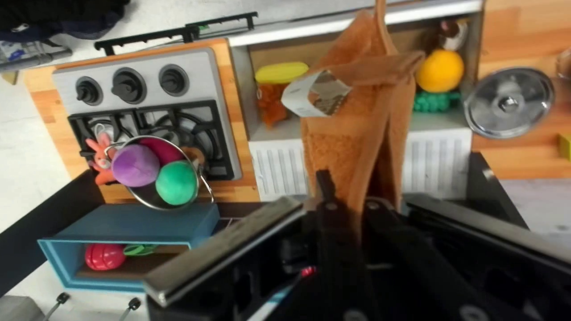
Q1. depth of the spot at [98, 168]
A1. 53.5cm

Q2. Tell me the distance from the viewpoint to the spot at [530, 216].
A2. 38.6cm

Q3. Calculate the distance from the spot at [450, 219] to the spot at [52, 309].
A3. 211.8cm

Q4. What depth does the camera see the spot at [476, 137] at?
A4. 43.0cm

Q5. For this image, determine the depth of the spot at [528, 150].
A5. 42.4cm

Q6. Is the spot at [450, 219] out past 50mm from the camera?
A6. Yes

